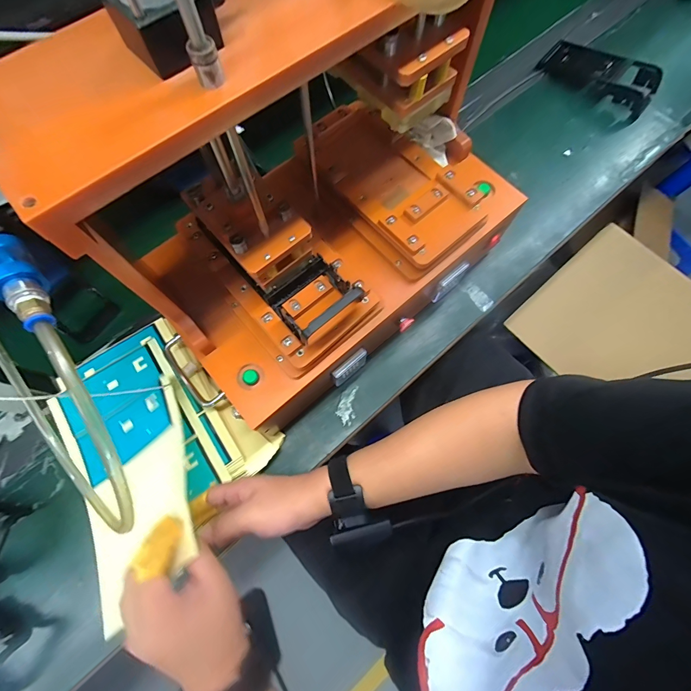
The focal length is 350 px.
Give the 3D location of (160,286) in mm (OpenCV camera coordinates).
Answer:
(-211, -67, 403)

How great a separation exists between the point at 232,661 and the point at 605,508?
319 mm

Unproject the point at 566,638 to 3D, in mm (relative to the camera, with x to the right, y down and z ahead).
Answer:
(145, 192, 232)

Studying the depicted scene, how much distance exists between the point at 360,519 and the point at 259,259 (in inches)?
11.31

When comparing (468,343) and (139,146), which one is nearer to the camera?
(139,146)

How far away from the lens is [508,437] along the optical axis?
340 mm

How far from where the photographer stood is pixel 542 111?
0.691 metres

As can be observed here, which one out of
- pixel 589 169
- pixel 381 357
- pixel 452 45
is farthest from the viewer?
pixel 589 169

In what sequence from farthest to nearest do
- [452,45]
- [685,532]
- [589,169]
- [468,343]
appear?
[589,169], [468,343], [452,45], [685,532]

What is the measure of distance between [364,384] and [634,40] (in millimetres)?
1161

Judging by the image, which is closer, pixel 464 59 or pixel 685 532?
pixel 685 532

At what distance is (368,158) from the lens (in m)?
0.444

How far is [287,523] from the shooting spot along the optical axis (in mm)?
349

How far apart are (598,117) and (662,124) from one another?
0.389 feet

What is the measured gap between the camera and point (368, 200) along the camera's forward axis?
426mm

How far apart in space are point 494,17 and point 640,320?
2.755ft

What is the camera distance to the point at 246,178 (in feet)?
0.902

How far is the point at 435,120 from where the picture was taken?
46.1 centimetres

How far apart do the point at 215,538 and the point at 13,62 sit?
38.2 cm

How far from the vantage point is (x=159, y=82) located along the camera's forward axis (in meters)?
0.206

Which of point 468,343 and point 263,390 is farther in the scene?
point 468,343

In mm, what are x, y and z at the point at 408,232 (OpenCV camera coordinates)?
(71, -127, 398)

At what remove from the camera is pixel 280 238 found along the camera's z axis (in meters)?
0.342
